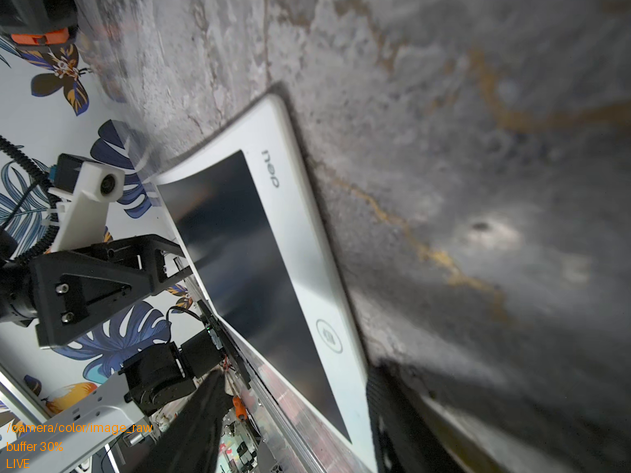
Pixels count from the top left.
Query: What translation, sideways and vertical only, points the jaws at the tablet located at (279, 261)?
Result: Left 1 centimeter and up 3 centimeters.
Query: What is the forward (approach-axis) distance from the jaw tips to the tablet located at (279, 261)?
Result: About 3 centimeters.
